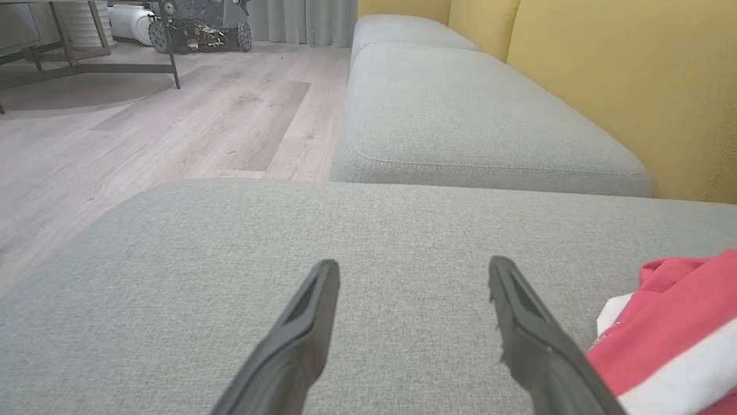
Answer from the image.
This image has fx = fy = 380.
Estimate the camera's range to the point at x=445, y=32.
200.1 cm
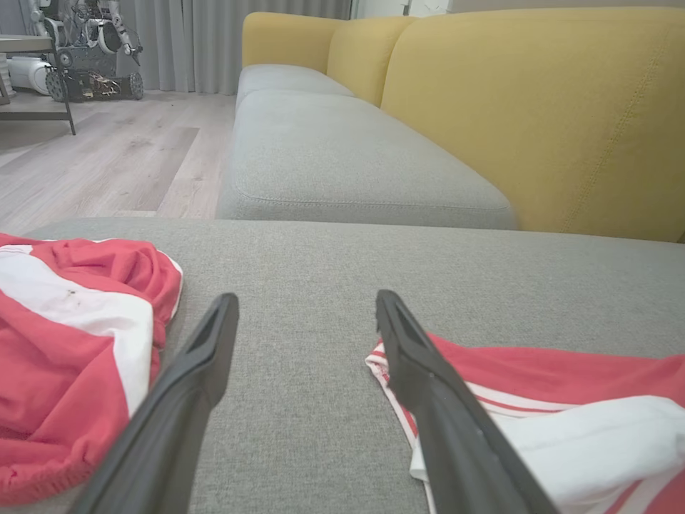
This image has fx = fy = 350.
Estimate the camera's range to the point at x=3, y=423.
14.5 cm
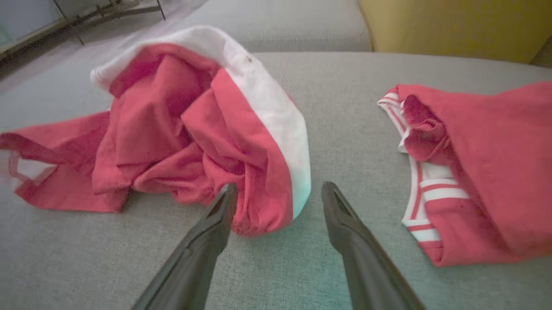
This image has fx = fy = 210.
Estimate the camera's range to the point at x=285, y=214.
12.9 cm
